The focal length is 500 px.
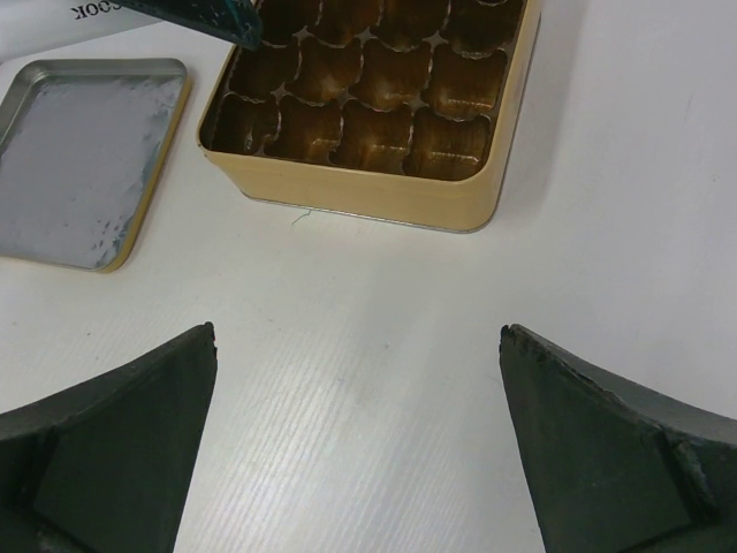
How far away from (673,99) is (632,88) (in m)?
0.024

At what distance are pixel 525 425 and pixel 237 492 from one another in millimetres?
212

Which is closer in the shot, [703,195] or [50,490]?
[50,490]

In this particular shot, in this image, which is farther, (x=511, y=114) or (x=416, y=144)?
(x=416, y=144)

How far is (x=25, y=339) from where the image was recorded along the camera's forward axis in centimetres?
35.5

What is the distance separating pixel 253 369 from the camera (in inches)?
11.97

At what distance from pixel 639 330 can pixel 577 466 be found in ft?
0.628

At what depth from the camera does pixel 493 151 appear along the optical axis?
250mm

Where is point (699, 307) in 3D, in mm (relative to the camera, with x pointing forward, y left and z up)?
(256, -170, -16)

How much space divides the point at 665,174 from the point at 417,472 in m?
0.216

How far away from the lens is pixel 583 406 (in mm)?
94

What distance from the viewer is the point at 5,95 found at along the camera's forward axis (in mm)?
454

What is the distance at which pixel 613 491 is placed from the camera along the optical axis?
83mm

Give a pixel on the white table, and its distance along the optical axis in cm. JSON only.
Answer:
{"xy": [682, 230], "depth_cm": 27.0}

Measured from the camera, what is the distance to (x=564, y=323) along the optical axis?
269 millimetres

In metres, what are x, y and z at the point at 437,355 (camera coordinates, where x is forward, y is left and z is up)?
(0.280, -0.038, -0.044)

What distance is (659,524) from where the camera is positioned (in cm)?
7.1
